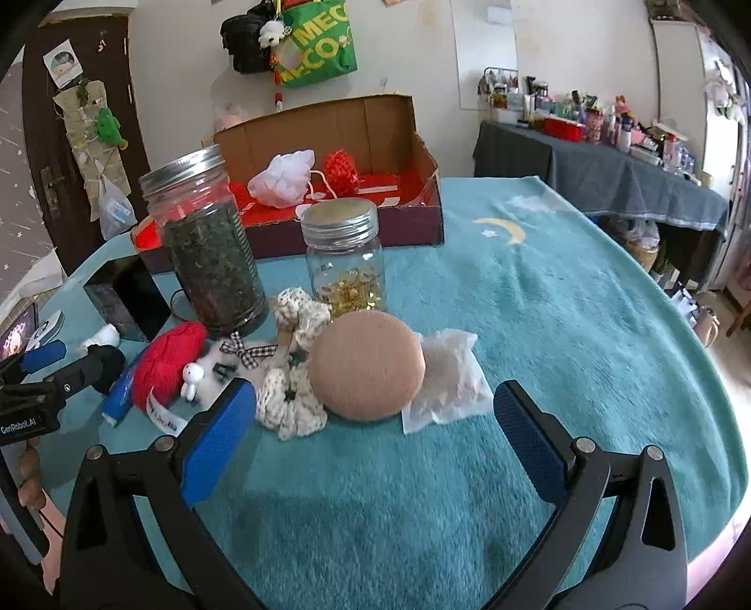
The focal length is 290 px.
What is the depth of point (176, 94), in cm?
97.8
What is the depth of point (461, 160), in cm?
121.3
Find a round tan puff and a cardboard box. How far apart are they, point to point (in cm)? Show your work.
Round tan puff: pixel (366, 367), depth ~ 12.9 cm
Cardboard box: pixel (374, 128), depth ~ 40.7 cm
Offset in the image plane ~ 30.4 cm
Depth offset = 40.7 - 12.9 = 27.8 cm
Distance = sqrt(offset in the image plane**2 + depth offset**2) = sqrt(30.4**2 + 27.8**2) = 41.2 cm
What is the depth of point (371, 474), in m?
0.110
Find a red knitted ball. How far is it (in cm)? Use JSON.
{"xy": [163, 363], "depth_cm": 13.7}
